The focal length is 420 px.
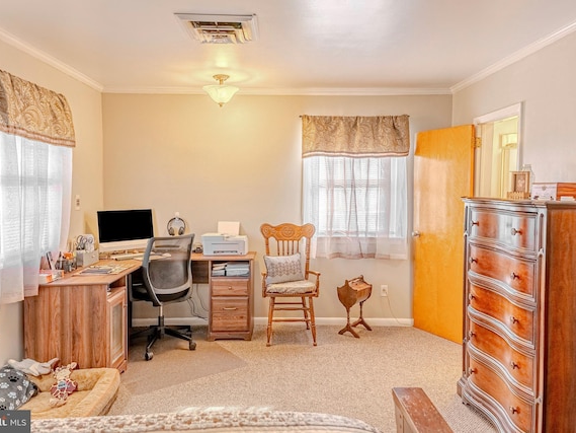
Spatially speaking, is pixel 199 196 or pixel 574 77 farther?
pixel 199 196

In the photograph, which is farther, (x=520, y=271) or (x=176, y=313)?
(x=176, y=313)

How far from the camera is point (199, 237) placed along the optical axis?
178 inches

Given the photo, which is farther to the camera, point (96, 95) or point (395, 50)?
point (96, 95)

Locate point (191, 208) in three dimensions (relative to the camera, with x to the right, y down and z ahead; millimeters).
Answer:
(-1033, -87, 4526)

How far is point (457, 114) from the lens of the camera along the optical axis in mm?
4359

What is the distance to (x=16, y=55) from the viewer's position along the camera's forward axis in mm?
2995

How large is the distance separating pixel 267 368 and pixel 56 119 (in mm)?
2588

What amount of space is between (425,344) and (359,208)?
1.47 meters

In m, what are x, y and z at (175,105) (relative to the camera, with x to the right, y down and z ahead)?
(-1.19, -1.17, 4.46)

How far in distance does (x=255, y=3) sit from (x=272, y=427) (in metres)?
2.16

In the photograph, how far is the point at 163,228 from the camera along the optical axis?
14.8ft

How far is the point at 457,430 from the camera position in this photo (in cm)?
258

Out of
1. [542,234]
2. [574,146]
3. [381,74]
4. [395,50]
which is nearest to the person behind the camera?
[542,234]

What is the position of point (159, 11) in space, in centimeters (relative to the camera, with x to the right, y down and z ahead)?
(-76, -121, 249)

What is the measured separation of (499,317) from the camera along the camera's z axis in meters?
2.53

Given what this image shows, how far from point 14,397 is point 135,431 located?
2.27 metres

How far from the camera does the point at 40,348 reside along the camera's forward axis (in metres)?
3.03

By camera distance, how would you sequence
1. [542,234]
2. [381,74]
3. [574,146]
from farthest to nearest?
[381,74]
[574,146]
[542,234]

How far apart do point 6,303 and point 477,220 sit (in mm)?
3150

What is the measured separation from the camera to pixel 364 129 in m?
4.40

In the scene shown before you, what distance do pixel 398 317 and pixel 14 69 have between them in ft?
13.5

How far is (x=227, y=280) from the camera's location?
4065mm
